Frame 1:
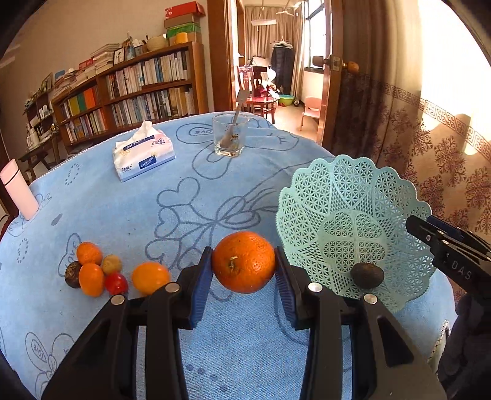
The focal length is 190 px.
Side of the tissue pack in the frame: left.
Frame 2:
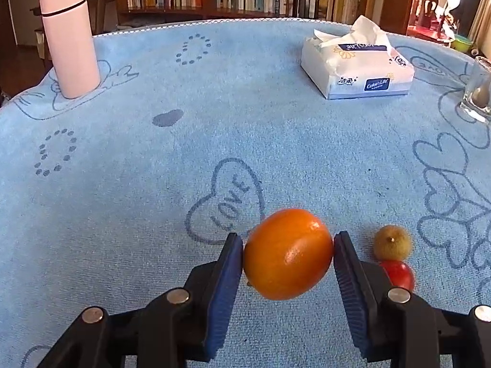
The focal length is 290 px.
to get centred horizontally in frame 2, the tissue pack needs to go left.
